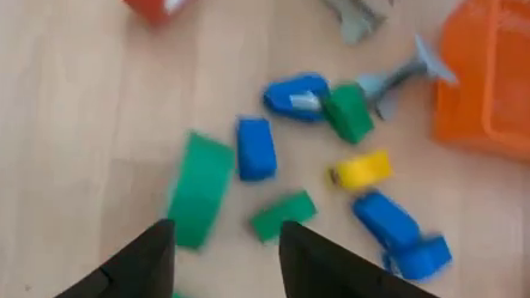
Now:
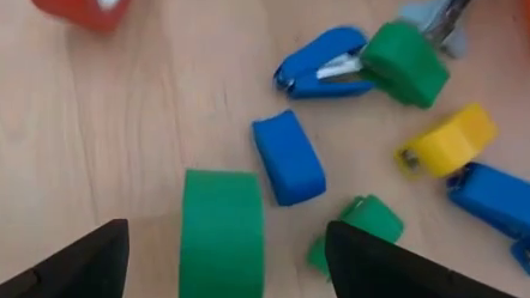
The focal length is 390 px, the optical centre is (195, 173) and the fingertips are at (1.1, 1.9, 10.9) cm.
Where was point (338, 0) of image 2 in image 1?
[318, 56]
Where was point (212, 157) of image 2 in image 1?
[205, 133]
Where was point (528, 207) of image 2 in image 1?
[396, 225]
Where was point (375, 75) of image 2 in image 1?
[327, 113]
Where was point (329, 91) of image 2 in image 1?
[294, 112]
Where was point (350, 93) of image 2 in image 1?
[307, 118]
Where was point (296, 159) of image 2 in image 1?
[261, 152]
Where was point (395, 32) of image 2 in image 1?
[346, 89]
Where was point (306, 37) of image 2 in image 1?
[289, 72]
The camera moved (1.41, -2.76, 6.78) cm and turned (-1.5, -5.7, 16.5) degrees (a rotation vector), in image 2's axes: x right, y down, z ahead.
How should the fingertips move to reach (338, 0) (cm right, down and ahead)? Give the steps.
In image 1: (318, 56)
Lens distortion: small, but the parallax is too slight for a reliable depth
Estimated depth ≈ 18.0 cm
Right of the camera = (x − centre x) × depth / focal length = (338 − 195) × 18.0 / 390 = 6.6 cm
Down from the camera = (y − centre y) × depth / focal length = (0 − 173) × 18.0 / 390 = -8.0 cm
Offset = (right, down, depth) − fingertips = (6.6, -8.0, 18.0) − (1.1, 1.9, 10.9) = (5.5, -9.9, 7.1) cm
Between the fingers? no
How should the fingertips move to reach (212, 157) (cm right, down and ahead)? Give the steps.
In image 1: (205, 133)
Lens distortion: small
Corrected for the turn = (205, 133) rotated by (1.5, 5.7, -16.5) degrees = (230, 116)
Parallax in y = 116 − 157 = -41 px
Pixels from centre = 116 − 173 = -57 px
Depth = (focal length × move down − pixels from centre × move ahead) / parallax = (390 × (-2.76) − (-57) × 6.78) / (-41) = (-1076.4 − (-386.46)) / (-41) = -689.94 / (-41) = 16.8 cm
Right of the camera = (x − centre x) × depth / focal length = (212 − 195) × 16.8 / 390 = 0.7 cm
Down from the camera = (y − centre y) × depth / focal length = (157 − 173) × 16.8 / 390 = -0.7 cm
Offset = (right, down, depth) − fingertips = (0.7, -0.7, 16.8) − (1.1, 1.9, 10.9) = (-0.4, -2.6, 5.9) cm
Between the fingers? no
